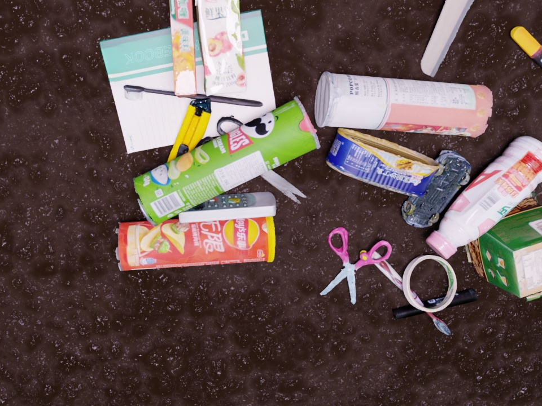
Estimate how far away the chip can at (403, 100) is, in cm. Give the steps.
Opposite edges: (315, 99), (492, 110)
True size parallel to the image plane: about 23.1 cm
Size in the image = sqrt((492 - 315)^2 + (110 - 99)^2) = 177 px
Focal length: about 520 px
Depth = focal length * true size / size in the image = 520 * 23.1 / 177 = 67.9 cm
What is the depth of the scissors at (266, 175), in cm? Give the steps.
Opposite edges: (205, 137), (306, 197)
True size parallel to the image plane: about 16.3 cm
Size in the image = sqrt((306 - 205)^2 + (197 - 137)^2) = 117 px
Depth = focal length * true size / size in the image = 520 * 16.3 / 117 = 72.4 cm
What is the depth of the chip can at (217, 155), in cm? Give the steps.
Opposite edges: (139, 205), (310, 120)
True size parallel to the image plane: about 24.3 cm
Size in the image = sqrt((310 - 139)^2 + (205 - 120)^2) = 191 px
Depth = focal length * true size / size in the image = 520 * 24.3 / 191 = 66.2 cm
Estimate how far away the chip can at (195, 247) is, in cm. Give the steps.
Opposite edges: (116, 247), (275, 237)
True size parallel to the image plane: about 22.3 cm
Size in the image = sqrt((275 - 116)^2 + (247 - 237)^2) = 159 px
Depth = focal length * true size / size in the image = 520 * 22.3 / 159 = 72.9 cm
